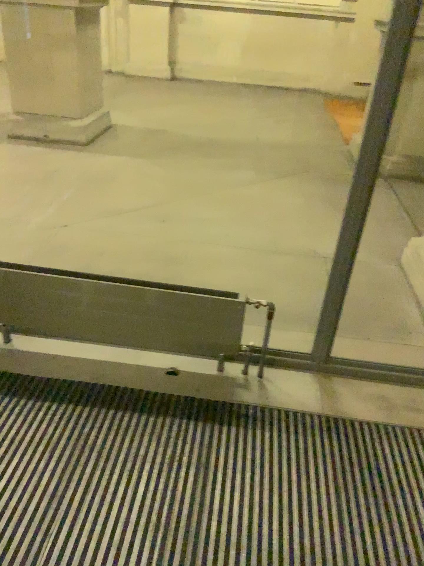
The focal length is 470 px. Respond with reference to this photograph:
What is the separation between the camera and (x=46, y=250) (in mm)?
2914

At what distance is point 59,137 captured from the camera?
4789 millimetres

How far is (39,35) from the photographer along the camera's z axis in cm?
437

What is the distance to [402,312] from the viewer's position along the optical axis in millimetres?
2582

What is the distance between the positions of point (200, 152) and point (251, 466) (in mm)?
3698

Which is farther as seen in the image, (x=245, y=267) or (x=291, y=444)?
(x=245, y=267)

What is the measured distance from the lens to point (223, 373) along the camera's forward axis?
2.06m

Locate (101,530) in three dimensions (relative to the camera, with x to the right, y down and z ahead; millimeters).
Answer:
(-335, 775, 1430)

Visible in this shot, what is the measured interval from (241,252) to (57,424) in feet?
5.55

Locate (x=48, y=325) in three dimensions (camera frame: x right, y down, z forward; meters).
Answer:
(-0.71, 0.21, 2.05)

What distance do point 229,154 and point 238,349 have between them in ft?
10.3

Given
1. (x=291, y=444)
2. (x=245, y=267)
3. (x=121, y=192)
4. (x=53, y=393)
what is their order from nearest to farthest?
(x=291, y=444), (x=53, y=393), (x=245, y=267), (x=121, y=192)

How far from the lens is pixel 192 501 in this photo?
1.53 metres

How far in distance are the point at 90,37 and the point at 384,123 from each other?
3.77 meters

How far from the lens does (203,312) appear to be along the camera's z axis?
1.90 m

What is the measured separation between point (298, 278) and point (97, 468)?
1.68 m

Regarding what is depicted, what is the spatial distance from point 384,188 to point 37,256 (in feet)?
10.2

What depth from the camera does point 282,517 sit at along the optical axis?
1.51m

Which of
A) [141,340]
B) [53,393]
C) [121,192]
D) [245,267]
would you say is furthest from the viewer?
[121,192]

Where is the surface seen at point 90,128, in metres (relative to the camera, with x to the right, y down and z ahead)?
(-1.24, -1.53, 4.81)

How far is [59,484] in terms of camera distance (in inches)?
61.1

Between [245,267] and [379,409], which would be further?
[245,267]

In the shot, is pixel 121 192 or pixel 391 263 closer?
pixel 391 263
